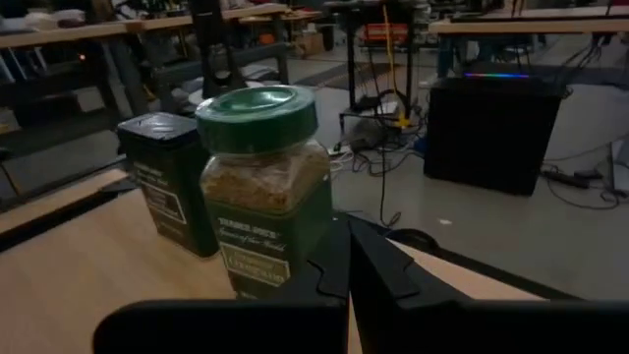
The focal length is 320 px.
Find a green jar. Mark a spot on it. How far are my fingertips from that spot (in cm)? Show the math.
Where the fingertips would meet: at (348, 233), depth ≈ 10.9 cm
Green jar: at (265, 176), depth ≈ 11.8 cm
Forward = object depth − fingertip depth = 11.8 − 10.9 = 0.9 cm
Right of the fingertips ≈ -2.9 cm
Down from the fingertips ≈ -1.9 cm
Total distance = √(forward² + right² + down²) = √(0.9² + (-2.9)² + (-1.9)²) = 3.6 cm
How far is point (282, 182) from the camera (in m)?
0.12
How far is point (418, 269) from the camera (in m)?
0.07
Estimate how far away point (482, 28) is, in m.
1.70
